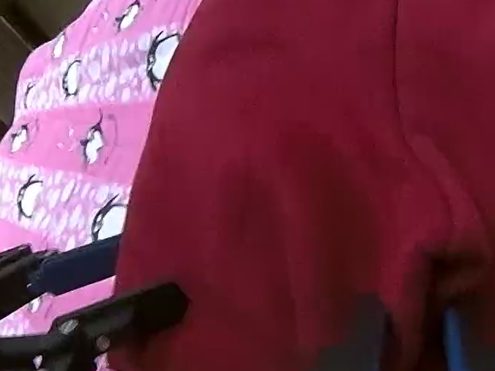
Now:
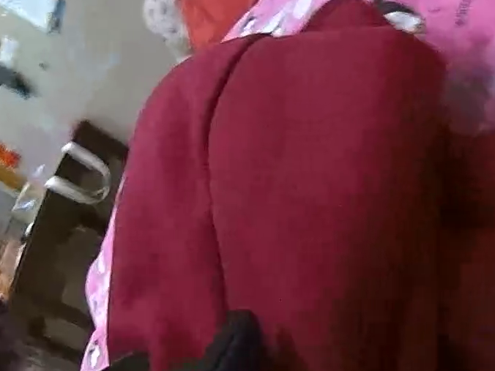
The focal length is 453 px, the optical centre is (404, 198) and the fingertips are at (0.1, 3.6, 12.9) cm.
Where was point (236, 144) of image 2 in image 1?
out of view
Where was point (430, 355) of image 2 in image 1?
out of view
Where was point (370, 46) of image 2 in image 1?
out of view
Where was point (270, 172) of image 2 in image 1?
[467, 13]
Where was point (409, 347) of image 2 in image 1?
out of view
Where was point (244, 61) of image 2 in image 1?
out of view
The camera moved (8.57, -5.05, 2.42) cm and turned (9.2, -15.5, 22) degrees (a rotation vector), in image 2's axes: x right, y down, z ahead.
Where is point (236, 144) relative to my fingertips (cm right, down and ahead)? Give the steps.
Match in image 1: out of view, so can't triangulate
Depth ≈ 14.3 cm
Right of the camera ≈ -5.6 cm
Down from the camera ≈ -1.8 cm
Offset = (right, down, depth) - fingertips = (-5.6, -1.8, 14.3) - (0.1, 3.6, 12.9) = (-5.7, -5.4, 1.4) cm
If I closed now, would that point be between the fingertips? no
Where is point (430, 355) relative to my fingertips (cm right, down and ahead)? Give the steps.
Match in image 1: out of view, so can't triangulate
Depth ≈ 11.0 cm
Right of the camera ≈ 0.7 cm
Down from the camera ≈ 4.0 cm
Offset = (right, down, depth) - fingertips = (0.7, 4.0, 11.0) - (0.1, 3.6, 12.9) = (0.6, 0.4, -1.9) cm
If I closed now, would that point be between the fingertips? yes
